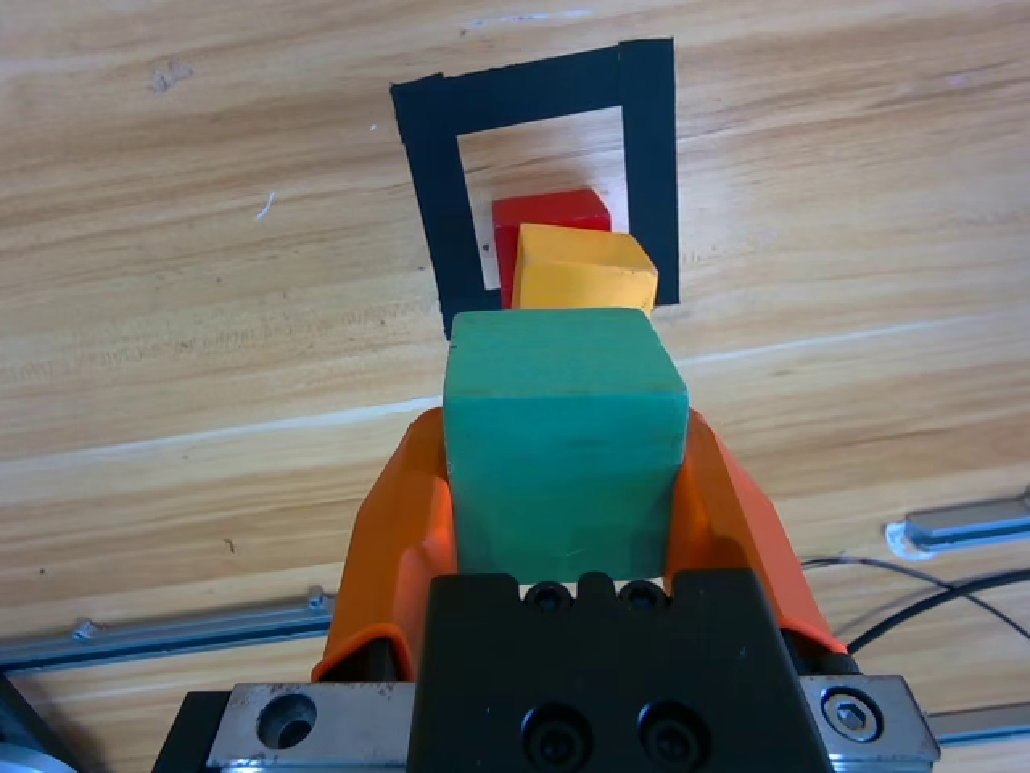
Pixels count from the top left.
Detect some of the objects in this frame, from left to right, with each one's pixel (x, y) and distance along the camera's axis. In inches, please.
metal rail: [89, 641]; 13.8 in
yellow cube: [557, 268]; 7.1 in
red cube: [581, 208]; 8.9 in

